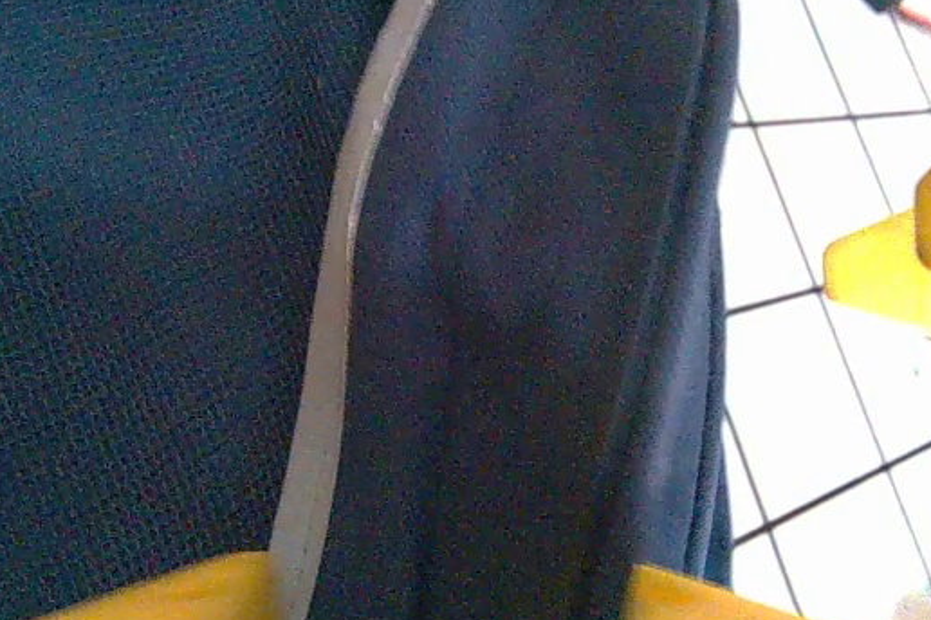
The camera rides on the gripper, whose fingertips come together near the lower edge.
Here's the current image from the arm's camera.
sideways offset of the navy fabric at pixel (571, 53) from fingertips:
right: 4.2 cm
Cam view up-or-down from the gripper axis for the navy fabric at pixel (571, 53):
up
the navy fabric at pixel (571, 53) depth from viewpoint:
20.2 cm
